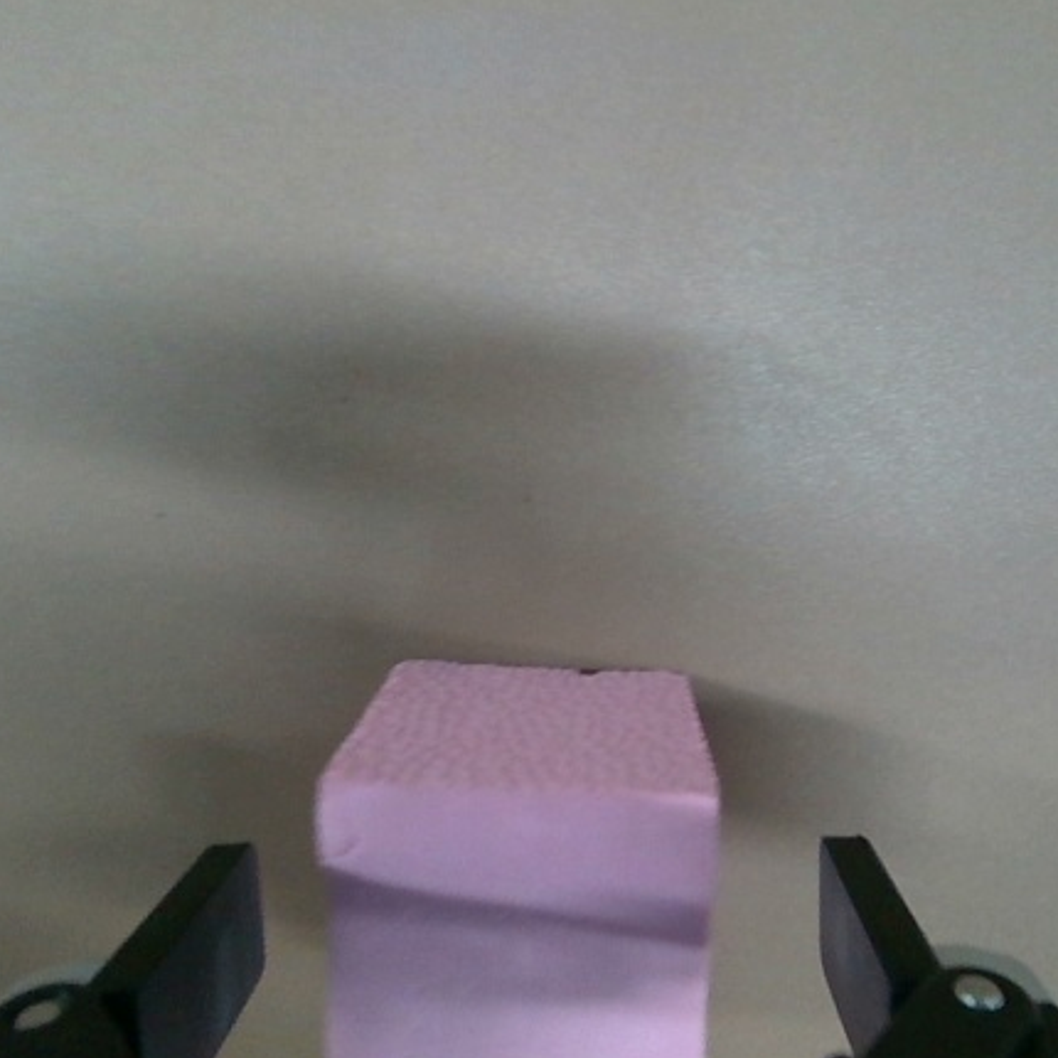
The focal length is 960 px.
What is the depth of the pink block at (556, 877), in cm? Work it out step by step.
Real span: about 5.8 cm
Endpoints: (328, 877), (714, 877)
Span in pixels = 714 - 328 = 386 px
Depth = focal length * real span / span in pixels = 960 * 5.8 / 386 = 14.4 cm
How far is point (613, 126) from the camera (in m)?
0.181
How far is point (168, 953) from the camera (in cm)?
11.7
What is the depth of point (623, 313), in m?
0.186
